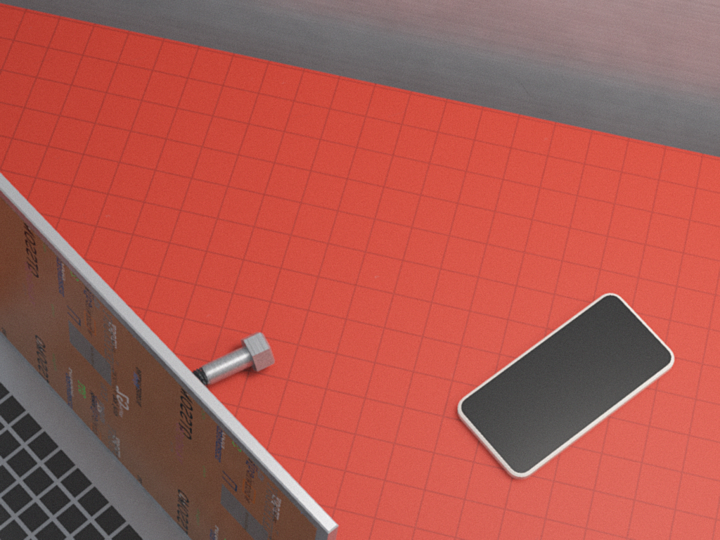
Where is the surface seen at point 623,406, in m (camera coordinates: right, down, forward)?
(0.192, 0.100, 1.371)

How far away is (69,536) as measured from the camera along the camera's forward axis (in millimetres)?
1313

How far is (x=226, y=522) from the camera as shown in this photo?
122.1 cm

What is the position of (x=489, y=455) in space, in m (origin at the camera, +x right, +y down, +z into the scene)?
(0.093, 0.133, 1.353)

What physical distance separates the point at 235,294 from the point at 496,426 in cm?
22.1

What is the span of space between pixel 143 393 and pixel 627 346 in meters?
0.381

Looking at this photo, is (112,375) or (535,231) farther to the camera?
(535,231)

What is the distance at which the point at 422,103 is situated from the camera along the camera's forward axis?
4.889ft

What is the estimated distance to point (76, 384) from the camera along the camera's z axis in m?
1.304

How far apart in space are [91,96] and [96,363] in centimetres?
32.2

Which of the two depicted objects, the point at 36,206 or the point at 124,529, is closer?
the point at 124,529

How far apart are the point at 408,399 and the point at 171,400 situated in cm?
25.6

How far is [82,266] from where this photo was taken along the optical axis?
3.833ft

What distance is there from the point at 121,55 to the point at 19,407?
31.7cm

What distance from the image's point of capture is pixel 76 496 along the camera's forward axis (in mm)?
1325

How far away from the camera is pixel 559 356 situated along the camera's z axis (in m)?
1.380

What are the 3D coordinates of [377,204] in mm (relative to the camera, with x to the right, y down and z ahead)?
(14, -51, 1448)

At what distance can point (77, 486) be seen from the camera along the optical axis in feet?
4.357

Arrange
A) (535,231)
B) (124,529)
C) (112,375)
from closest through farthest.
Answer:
(112,375), (124,529), (535,231)

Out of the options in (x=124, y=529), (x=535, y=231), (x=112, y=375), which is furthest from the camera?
(x=535, y=231)

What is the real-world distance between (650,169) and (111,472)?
0.477m

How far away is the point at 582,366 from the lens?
4.516ft

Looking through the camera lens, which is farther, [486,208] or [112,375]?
[486,208]
